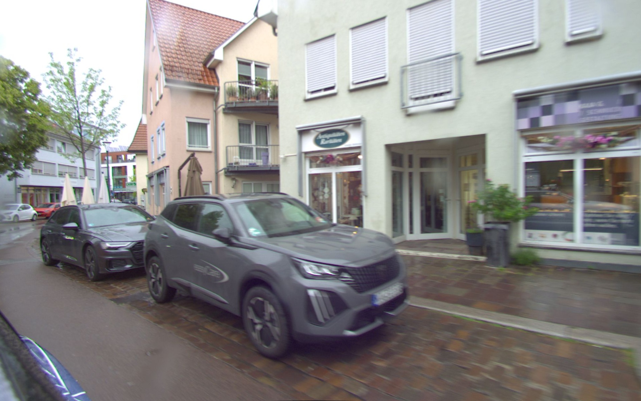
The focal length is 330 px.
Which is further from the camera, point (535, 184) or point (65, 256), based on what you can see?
point (65, 256)

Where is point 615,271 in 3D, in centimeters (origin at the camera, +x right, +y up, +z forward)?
(477, -111, 530)

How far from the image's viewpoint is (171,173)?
48.0 ft

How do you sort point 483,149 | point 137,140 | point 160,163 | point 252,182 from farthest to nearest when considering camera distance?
1. point 137,140
2. point 160,163
3. point 252,182
4. point 483,149

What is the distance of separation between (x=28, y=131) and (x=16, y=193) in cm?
1664

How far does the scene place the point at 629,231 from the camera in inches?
210

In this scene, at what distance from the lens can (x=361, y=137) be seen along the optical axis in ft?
25.5

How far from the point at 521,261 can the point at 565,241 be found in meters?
0.75

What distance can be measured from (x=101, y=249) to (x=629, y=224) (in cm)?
912

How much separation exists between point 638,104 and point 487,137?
8.88 ft

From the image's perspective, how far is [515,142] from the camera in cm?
604

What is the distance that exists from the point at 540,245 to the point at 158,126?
17.2 m

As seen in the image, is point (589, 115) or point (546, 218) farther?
point (546, 218)

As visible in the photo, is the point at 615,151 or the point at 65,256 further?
the point at 65,256

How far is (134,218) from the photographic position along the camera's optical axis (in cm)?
882

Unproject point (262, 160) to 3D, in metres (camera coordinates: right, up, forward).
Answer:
(-2.36, 1.66, 14.77)

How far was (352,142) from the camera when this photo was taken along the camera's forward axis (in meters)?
7.92

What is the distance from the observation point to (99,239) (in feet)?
20.8

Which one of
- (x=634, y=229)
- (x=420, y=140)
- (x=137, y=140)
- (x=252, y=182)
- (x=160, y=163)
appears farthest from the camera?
(x=137, y=140)

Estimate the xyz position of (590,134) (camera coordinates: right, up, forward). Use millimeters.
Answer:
(4468, 1023, 5423)

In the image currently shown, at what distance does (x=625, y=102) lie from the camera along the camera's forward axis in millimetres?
5153

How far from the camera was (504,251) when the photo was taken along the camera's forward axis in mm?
5749

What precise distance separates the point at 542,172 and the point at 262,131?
1267cm
